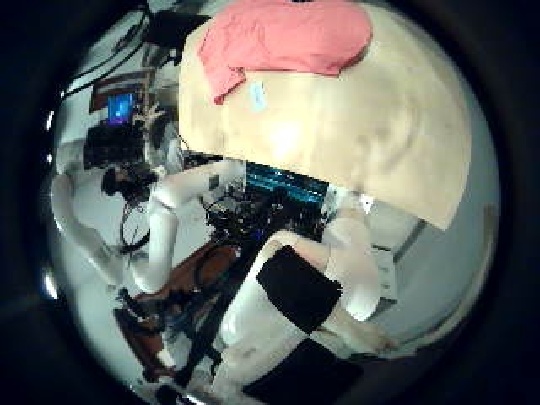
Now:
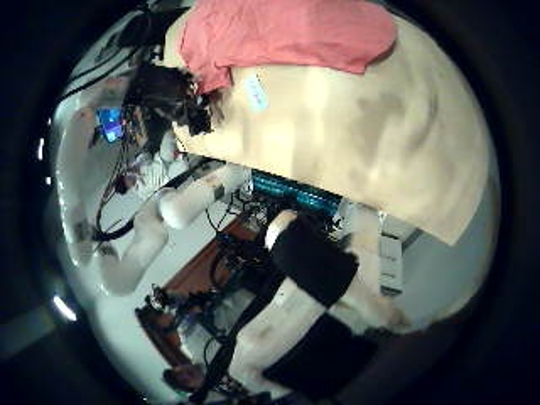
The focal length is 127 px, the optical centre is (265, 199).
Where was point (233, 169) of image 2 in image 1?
[230, 164]
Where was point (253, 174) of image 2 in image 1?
[248, 170]
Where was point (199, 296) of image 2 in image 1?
[180, 293]
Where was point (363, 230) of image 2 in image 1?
[349, 207]
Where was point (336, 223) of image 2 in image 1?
[324, 215]
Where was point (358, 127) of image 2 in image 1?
[338, 119]
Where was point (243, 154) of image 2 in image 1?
[241, 148]
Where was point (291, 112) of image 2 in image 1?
[283, 110]
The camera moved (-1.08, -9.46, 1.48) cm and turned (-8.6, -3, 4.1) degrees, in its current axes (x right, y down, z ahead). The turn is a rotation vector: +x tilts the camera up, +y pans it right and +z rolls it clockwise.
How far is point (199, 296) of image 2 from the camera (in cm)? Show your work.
Same point in image 1: (180, 293)
Lens distortion: too large to triangulate
Depth by eye ≈ 48.7 cm
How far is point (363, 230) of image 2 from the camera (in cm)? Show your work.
Same point in image 1: (349, 207)
Lens distortion: too large to triangulate
Depth by eye ≈ 21.7 cm
